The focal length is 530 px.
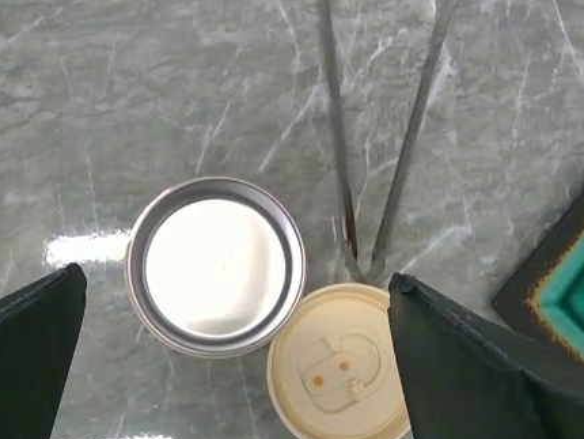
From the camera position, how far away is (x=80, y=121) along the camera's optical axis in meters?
0.376

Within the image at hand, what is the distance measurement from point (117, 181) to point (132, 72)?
0.083 m

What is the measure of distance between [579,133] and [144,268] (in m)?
0.363

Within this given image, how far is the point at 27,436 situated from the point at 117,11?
0.355 m

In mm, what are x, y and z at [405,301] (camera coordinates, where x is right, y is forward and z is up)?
(28, 136, -20)

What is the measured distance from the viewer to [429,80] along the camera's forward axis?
0.431m

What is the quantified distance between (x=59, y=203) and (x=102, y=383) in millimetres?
129

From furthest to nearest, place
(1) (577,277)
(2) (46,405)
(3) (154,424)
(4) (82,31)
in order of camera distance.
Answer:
(1) (577,277)
(4) (82,31)
(3) (154,424)
(2) (46,405)

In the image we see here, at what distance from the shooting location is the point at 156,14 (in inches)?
15.64

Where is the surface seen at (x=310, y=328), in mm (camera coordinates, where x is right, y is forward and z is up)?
(13, 376, -76)

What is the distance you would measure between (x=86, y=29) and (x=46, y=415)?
0.338m

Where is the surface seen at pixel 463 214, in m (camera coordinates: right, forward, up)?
(0.133, 0.421, 0.004)

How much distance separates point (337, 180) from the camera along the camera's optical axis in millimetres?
406

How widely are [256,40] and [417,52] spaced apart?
131mm

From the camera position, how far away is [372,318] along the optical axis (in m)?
0.384

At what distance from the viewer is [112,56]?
0.386m

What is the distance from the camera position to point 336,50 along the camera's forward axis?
0.420m

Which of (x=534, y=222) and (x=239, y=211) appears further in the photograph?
(x=534, y=222)

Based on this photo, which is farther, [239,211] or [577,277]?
[577,277]

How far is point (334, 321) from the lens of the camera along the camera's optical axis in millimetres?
380

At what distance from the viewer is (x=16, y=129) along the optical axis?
0.367 m

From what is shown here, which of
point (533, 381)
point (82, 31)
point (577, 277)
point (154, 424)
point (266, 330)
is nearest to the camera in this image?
point (533, 381)

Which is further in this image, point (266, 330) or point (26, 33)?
point (26, 33)
